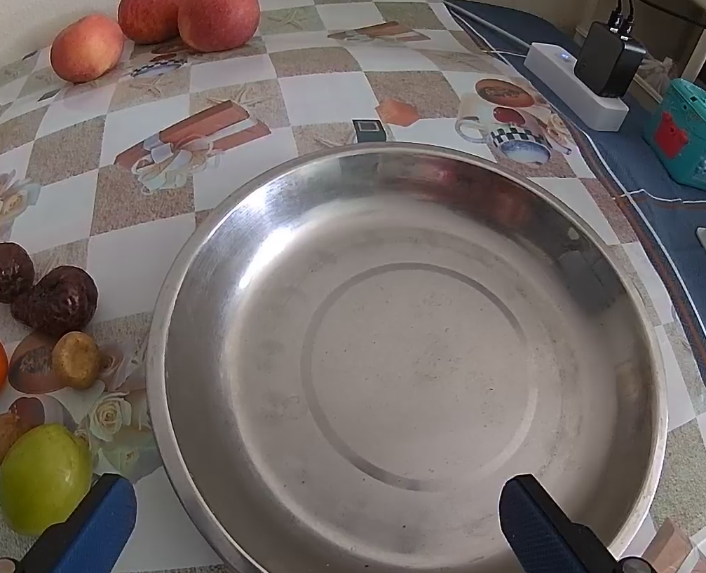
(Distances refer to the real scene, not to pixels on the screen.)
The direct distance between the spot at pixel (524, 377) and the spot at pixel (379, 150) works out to 13.8 cm.
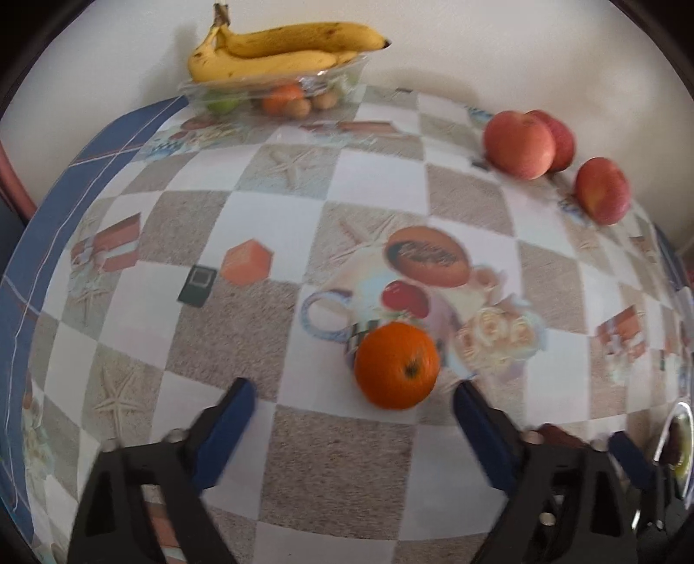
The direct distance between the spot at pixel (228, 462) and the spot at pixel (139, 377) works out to 7.0 cm.
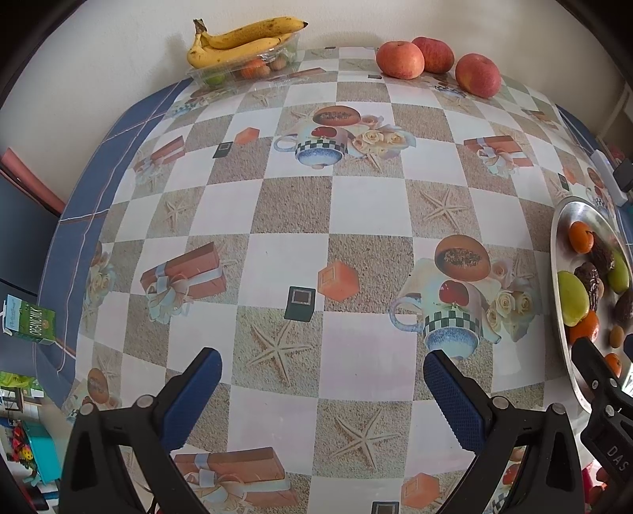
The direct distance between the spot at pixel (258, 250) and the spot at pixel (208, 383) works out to 12.4 cm.
